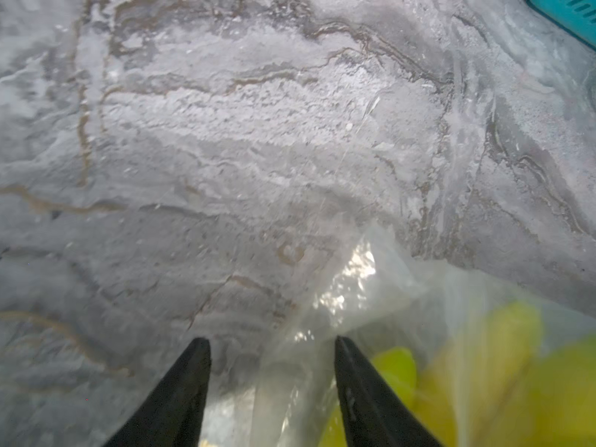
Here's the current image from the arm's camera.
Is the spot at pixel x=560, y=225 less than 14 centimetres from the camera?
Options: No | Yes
No
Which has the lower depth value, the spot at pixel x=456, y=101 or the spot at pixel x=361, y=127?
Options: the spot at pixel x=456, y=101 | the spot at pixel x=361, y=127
the spot at pixel x=361, y=127
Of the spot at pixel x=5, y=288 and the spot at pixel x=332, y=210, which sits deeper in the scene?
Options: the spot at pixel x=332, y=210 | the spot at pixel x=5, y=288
the spot at pixel x=332, y=210
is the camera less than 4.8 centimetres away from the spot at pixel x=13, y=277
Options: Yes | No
No
